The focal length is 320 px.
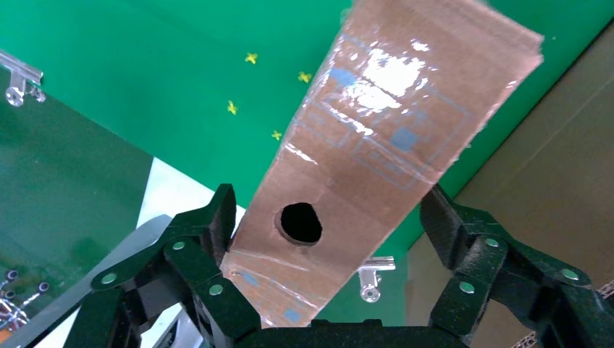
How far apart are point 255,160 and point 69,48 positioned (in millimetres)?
282

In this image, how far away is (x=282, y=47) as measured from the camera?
327mm

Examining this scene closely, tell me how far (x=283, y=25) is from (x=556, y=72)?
0.827 ft

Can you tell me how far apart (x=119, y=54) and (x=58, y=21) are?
0.290ft

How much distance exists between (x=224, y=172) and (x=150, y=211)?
0.18m

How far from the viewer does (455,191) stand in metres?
0.34

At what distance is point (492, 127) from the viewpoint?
0.999 ft

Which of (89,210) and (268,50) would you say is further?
(89,210)

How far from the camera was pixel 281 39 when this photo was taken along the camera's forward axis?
0.32m

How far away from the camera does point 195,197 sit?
1.524ft

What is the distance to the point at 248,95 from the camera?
364mm

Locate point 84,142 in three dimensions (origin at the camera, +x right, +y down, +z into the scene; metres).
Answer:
(-0.347, -0.054, 0.484)

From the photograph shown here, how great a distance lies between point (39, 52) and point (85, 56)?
0.248 ft

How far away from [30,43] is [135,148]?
0.607 ft

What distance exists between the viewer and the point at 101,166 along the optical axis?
49.7 cm

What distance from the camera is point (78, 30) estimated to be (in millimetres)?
388

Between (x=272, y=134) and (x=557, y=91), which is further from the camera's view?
(x=272, y=134)

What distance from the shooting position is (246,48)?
33.9cm

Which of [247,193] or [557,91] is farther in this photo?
[247,193]

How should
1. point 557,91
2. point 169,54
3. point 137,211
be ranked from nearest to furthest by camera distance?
point 557,91 → point 169,54 → point 137,211

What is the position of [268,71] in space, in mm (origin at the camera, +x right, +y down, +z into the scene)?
(-44, -115, 344)

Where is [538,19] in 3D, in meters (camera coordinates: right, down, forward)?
(0.189, -0.130, 0.258)

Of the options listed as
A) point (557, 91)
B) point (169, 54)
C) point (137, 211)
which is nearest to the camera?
point (557, 91)
